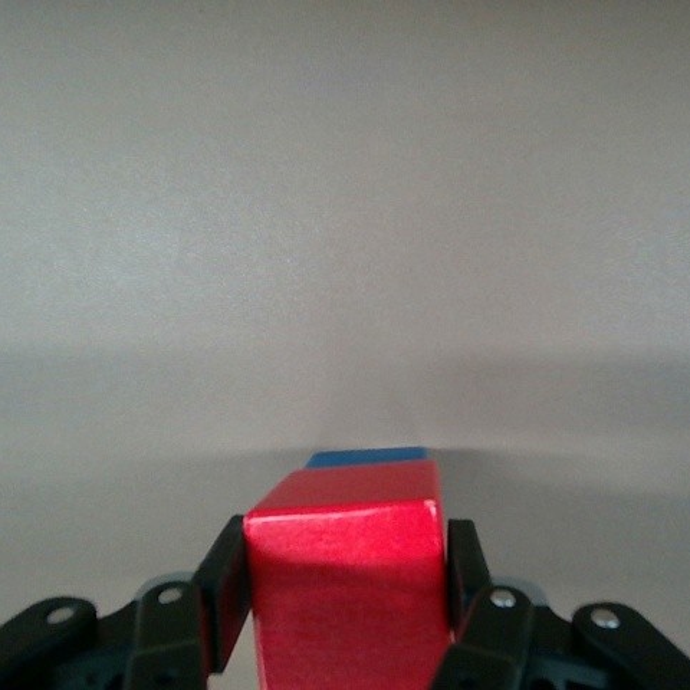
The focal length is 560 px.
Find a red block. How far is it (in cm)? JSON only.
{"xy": [347, 539], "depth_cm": 14.0}
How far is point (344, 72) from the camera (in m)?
0.223
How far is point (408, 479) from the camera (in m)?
0.165
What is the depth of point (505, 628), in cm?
10.5
